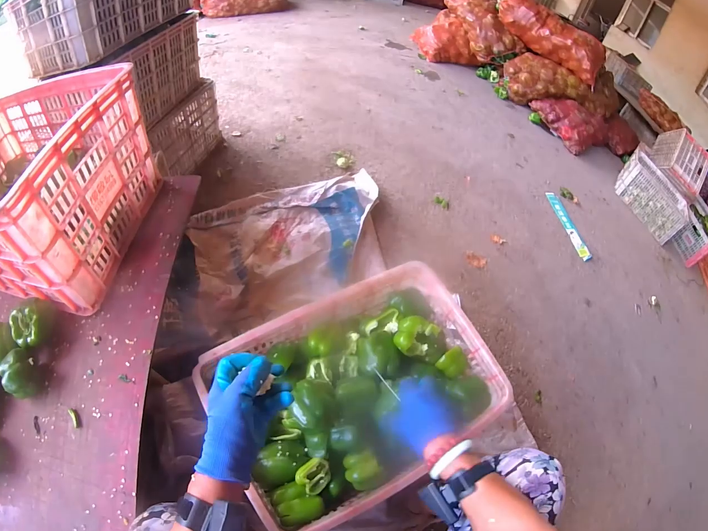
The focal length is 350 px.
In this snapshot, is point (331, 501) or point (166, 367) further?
point (166, 367)

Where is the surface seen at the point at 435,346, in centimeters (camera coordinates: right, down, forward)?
(16.5, 15.9, 66.4)

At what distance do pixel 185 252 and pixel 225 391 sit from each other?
0.65m

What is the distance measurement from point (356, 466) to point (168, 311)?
593mm

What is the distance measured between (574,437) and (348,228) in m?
1.00

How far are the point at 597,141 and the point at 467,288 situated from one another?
78.97 inches

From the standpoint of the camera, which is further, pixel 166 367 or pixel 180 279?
pixel 180 279

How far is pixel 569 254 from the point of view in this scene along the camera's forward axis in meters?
1.27

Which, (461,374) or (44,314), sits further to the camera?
(461,374)

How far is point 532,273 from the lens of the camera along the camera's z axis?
1.15 meters

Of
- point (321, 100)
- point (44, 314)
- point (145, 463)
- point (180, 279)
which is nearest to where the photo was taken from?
point (44, 314)

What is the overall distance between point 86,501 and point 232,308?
610mm

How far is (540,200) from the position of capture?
141.1 cm

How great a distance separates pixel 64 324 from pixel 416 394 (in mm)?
615

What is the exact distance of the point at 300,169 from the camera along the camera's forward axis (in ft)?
3.97

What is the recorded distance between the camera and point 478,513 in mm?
312

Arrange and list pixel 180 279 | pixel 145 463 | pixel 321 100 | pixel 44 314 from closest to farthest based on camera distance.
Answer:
pixel 44 314 < pixel 145 463 < pixel 180 279 < pixel 321 100

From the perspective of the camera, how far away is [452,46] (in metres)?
2.06

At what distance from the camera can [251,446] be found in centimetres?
31.4

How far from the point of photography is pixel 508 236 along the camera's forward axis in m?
1.23

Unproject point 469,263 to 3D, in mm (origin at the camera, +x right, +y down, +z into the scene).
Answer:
(387, -14, 1115)

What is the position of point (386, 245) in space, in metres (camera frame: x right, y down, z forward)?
(0.102, -0.064, 1.097)

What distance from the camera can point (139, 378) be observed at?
0.42 metres
